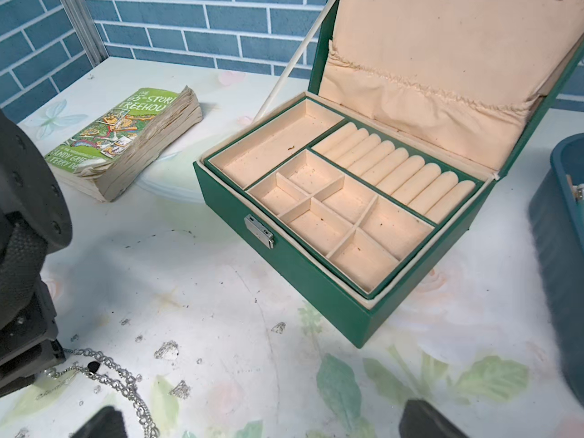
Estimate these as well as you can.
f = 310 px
**Question:** If an object sitting exactly at the photo's centre swapped places with the lid, which way would the lid move, left or right?
**Answer:** left

**Question:** To centre the lid in the photo, should the lid be slid right or left, as seen from the camera?
**Answer:** left

